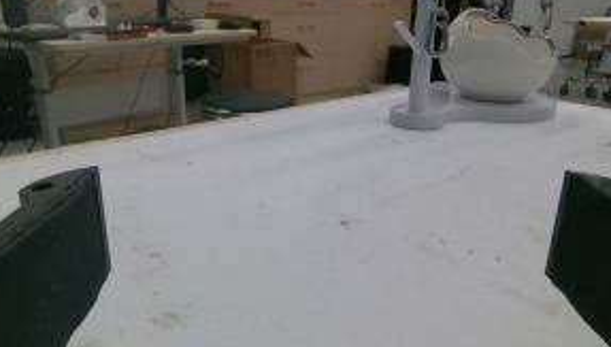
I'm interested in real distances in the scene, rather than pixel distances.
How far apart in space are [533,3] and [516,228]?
4.223m

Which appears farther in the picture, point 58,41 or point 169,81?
point 169,81

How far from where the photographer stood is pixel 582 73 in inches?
159.09

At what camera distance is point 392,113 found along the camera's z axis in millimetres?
514

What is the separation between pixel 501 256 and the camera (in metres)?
0.265

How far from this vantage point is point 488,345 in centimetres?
19.8

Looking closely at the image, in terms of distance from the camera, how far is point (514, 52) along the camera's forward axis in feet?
1.734

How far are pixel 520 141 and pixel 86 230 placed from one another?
468 millimetres

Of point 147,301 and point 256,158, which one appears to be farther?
point 256,158

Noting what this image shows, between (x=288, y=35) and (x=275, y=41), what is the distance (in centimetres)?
57.8

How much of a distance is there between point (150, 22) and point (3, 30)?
497 mm

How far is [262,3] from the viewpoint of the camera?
8.895 feet

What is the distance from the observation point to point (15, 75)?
2279 mm

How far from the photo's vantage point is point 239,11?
2634mm

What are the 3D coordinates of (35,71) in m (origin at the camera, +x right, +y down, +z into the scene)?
(-0.957, -0.362, 1.571)

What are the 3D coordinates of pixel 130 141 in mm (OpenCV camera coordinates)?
(-166, -30, 429)

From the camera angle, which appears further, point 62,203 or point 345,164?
point 345,164

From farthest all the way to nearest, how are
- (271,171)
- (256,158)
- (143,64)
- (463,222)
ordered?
1. (143,64)
2. (256,158)
3. (271,171)
4. (463,222)

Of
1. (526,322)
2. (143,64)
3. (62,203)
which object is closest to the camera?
(62,203)

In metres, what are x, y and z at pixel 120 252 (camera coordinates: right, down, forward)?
(-0.103, 0.044, 0.252)

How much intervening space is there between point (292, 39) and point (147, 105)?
123.4 centimetres

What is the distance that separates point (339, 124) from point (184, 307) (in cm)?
33.4

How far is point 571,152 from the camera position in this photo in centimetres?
44.8
